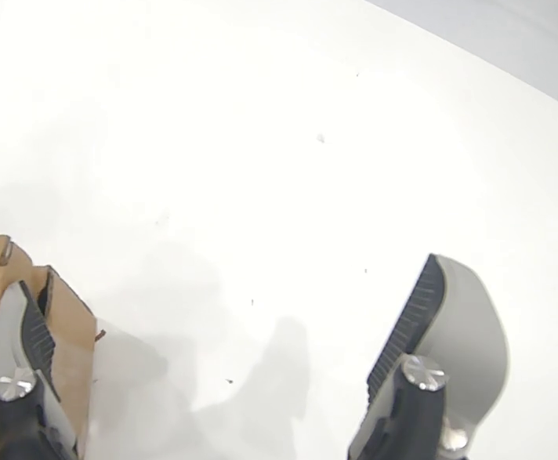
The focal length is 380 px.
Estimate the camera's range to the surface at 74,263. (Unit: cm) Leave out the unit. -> 20.5
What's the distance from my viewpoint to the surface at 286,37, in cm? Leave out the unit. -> 34.4
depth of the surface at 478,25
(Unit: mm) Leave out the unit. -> 1681
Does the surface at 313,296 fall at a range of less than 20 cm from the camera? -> No.
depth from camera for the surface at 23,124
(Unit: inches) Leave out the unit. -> 9.4
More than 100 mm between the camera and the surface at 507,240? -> Yes.
